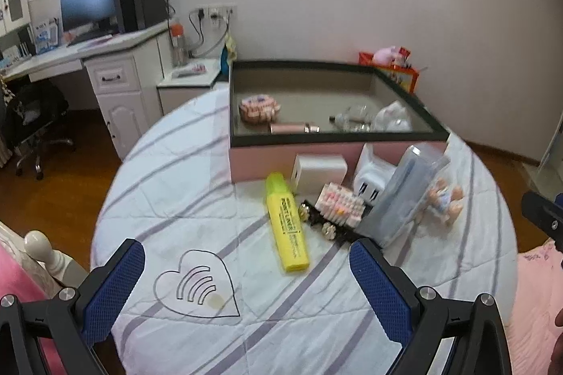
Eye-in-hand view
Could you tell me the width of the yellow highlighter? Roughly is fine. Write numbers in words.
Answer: One inch
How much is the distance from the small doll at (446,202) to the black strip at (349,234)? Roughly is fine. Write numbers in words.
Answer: Five inches
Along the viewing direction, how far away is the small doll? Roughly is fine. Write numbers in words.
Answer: Seven inches
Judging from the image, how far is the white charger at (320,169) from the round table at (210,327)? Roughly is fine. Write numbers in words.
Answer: Seven inches
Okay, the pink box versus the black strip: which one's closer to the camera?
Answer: The black strip
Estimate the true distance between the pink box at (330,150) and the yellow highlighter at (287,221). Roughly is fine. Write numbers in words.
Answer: Three inches
